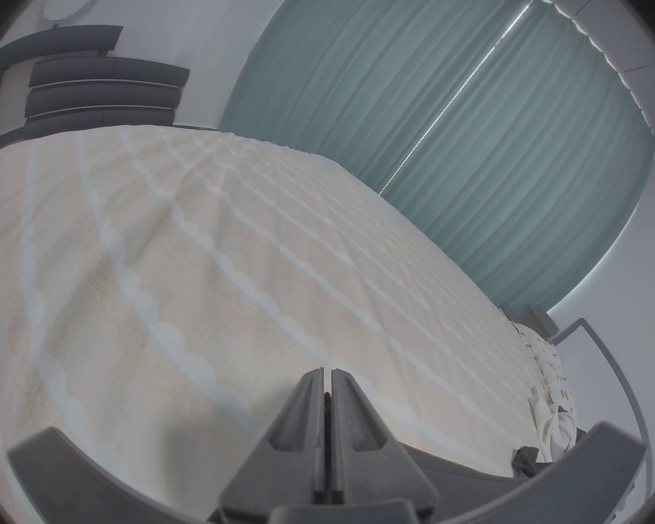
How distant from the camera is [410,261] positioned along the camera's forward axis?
1.539 feet

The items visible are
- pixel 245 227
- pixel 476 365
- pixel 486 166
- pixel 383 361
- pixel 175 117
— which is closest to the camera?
pixel 383 361

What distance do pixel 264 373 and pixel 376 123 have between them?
1486mm

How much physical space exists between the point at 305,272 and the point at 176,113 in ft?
6.673

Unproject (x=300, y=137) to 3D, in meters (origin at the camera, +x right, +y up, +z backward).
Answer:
(-0.202, 0.957, -1.387)

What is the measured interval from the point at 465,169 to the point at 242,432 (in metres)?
1.519

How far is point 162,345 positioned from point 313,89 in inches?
67.30

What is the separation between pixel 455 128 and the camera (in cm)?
98.2

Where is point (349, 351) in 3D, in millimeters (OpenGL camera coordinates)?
(21, -83, -176)

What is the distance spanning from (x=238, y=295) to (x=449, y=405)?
27.4 cm

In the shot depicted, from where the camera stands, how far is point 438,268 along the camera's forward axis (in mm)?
609

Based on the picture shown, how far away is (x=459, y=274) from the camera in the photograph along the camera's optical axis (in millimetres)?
802

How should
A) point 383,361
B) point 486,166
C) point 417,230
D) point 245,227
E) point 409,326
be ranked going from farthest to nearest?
point 486,166 > point 417,230 > point 409,326 > point 245,227 > point 383,361

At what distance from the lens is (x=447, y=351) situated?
27.3 cm

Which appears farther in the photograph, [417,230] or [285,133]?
[285,133]

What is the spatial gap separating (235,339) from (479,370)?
16.64 inches

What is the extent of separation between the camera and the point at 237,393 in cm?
10.2

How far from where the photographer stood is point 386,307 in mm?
264

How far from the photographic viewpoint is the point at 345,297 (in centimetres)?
23.0

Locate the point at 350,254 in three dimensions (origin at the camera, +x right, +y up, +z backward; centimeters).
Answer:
(3.6, 1.3, -31.3)

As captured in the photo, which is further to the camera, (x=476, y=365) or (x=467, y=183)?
(x=467, y=183)

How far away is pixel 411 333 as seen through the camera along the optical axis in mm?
253

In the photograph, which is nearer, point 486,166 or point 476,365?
point 476,365
